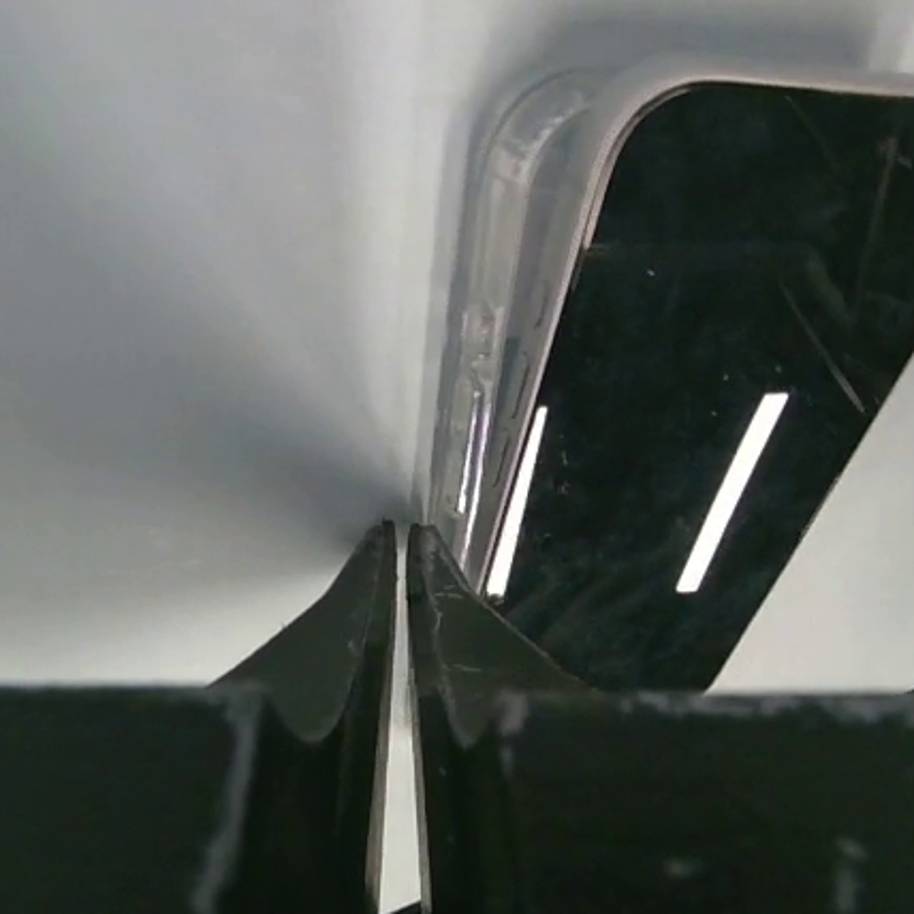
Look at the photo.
the phone left-right relation to gripper: right
the phone distance along gripper axis: 0.8 in
